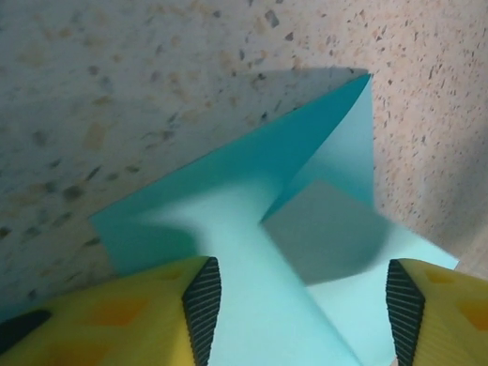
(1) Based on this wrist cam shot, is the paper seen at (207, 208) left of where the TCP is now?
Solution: Yep
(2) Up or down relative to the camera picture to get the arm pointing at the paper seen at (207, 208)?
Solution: Head up to aim at the paper seen at (207, 208).
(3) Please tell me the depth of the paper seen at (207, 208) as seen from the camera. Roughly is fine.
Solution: 9 cm, roughly.
